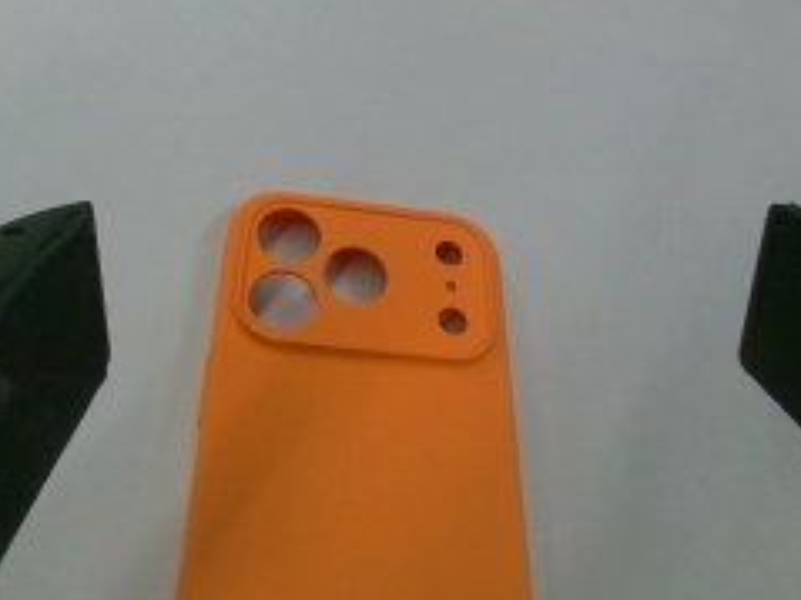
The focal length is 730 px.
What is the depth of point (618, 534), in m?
0.18
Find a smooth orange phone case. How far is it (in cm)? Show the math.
Pixel: (360, 413)
Edges: (202, 412), (514, 412)
Span in pixels = 514 - 202 = 312 px
Actual span ≈ 7.5 cm
Depth = focal length · actual span / span in pixels = 730 · 7.5 / 312 = 17.5 cm
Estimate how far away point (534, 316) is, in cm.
20.7
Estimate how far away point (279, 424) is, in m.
0.17
